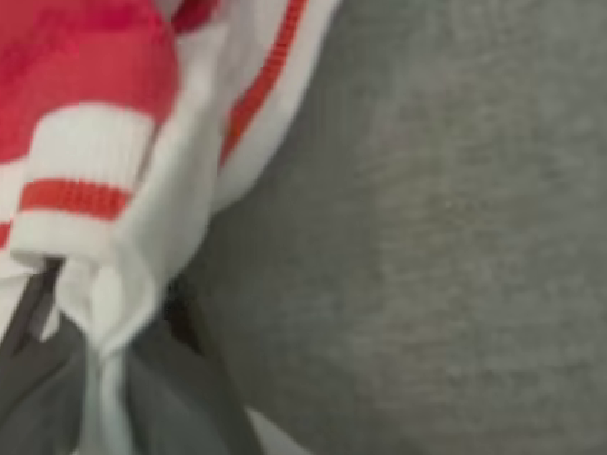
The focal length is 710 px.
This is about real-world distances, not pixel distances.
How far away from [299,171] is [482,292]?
0.026 metres

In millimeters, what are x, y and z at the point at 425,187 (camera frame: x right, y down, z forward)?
(14, -5, 92)

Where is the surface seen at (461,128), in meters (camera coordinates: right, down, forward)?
(0.018, -0.012, 0.091)

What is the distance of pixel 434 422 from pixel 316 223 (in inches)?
1.06

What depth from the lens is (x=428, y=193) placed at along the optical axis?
92 mm

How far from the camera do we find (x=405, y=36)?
0.309ft

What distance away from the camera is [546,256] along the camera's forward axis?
0.088 m

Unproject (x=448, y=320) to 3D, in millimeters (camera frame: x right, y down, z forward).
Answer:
(16, 11, 91)

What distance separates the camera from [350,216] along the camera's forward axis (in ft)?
0.312

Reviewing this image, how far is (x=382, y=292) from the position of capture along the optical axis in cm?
9.3

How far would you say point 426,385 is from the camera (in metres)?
0.091

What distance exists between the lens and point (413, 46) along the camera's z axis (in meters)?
0.094

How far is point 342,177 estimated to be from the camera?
9.6 centimetres

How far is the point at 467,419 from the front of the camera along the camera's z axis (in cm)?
9.0

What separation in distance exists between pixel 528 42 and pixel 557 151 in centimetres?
1.3
